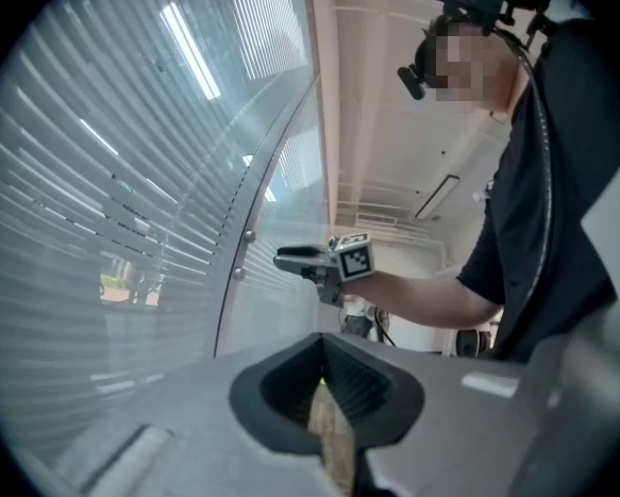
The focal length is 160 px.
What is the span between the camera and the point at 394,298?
0.994 ft

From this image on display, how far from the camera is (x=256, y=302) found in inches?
19.73

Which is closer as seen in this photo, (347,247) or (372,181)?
(347,247)

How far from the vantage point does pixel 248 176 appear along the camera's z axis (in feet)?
1.281

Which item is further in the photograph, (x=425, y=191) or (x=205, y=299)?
(x=425, y=191)

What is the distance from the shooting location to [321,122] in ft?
3.585

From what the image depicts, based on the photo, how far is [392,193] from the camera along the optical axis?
326.2cm

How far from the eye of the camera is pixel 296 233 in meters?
0.888

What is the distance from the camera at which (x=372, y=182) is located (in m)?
3.142

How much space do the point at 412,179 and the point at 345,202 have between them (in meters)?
1.636

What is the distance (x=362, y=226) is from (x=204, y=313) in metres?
3.727

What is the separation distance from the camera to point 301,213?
951mm

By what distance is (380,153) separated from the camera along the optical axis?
2475 mm

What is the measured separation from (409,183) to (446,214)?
4.161 feet

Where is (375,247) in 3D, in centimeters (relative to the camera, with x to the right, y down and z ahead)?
(162.5, -3.3, 379.6)

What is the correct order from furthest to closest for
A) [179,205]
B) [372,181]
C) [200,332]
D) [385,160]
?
[372,181] > [385,160] > [200,332] > [179,205]

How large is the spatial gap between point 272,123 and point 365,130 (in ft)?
7.796

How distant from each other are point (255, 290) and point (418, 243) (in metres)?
4.166

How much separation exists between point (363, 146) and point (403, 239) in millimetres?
2339

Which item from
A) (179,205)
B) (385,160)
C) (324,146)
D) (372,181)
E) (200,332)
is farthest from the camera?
(372,181)

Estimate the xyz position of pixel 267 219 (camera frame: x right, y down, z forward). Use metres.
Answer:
(-0.143, -0.098, 0.529)

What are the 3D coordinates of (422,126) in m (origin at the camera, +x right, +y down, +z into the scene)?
(1.652, -1.828, 1.755)

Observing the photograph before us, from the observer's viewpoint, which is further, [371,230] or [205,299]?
[371,230]
